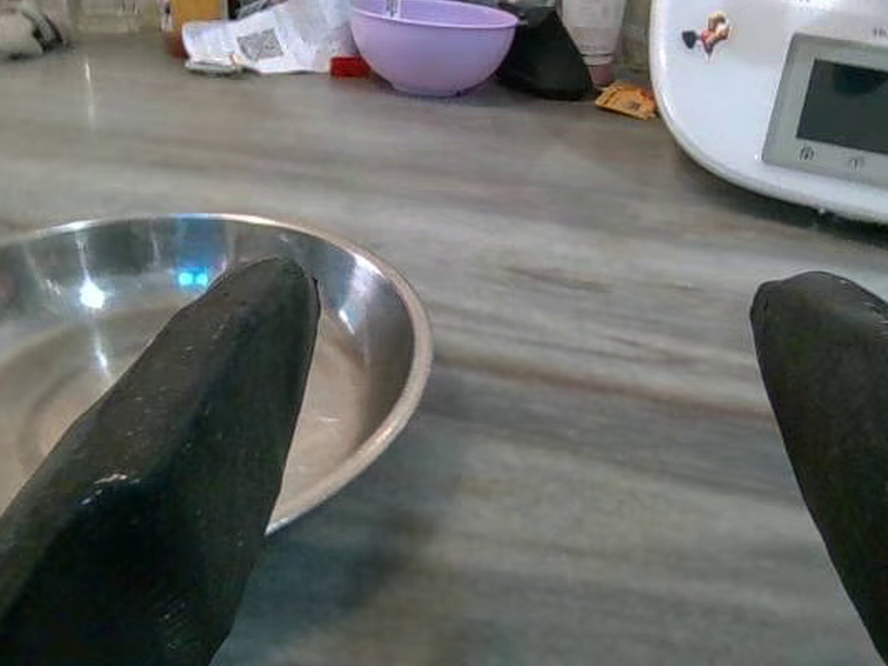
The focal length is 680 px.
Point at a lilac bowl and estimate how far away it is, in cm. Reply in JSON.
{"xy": [437, 49], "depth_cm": 51.4}
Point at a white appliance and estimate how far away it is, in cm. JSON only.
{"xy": [825, 92], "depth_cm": 37.8}
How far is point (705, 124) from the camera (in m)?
0.389
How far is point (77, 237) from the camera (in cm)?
22.9
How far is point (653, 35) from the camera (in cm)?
41.5
